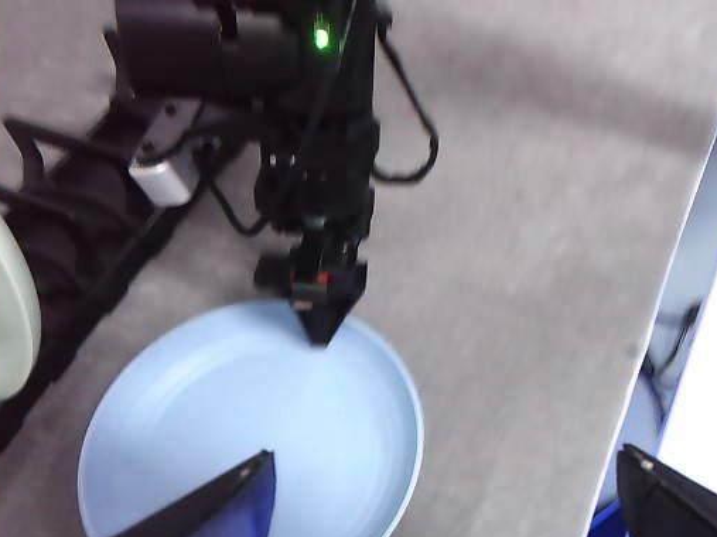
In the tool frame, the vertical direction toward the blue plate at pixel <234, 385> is down.
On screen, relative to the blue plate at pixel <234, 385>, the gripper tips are lower.
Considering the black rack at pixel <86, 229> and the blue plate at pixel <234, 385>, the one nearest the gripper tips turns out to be the blue plate.
